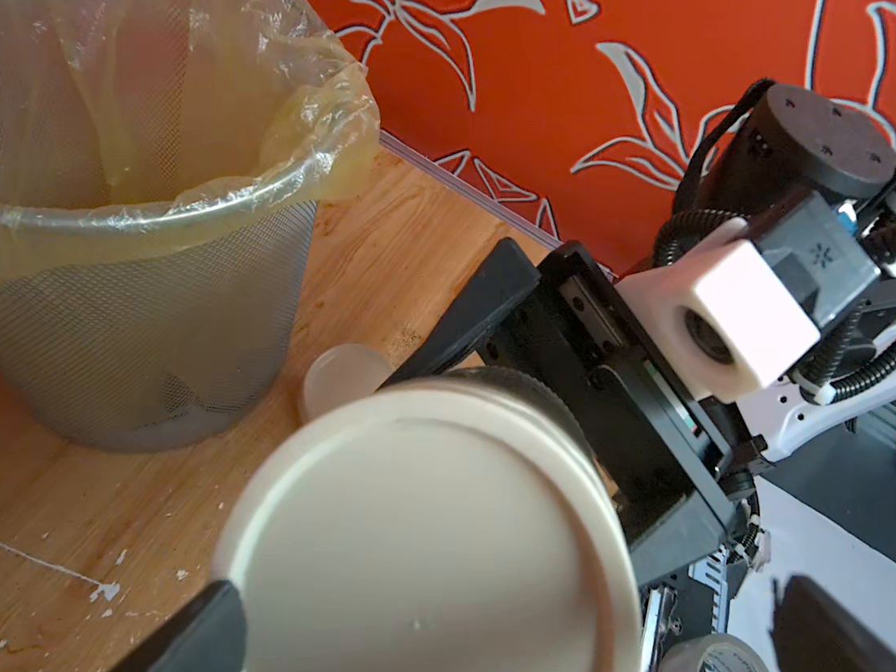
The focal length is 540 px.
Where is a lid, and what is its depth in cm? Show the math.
Location: (422, 550)
Edge pixels: (238, 587), (635, 587)
Size in the image = 635 - 238 = 397 px
Physical size ~ 6.9 cm
Depth = focal length * physical size / size in the image = 540 * 6.9 / 397 = 9.4 cm
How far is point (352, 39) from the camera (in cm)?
78.7
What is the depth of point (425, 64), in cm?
76.5
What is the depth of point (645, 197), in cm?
75.9
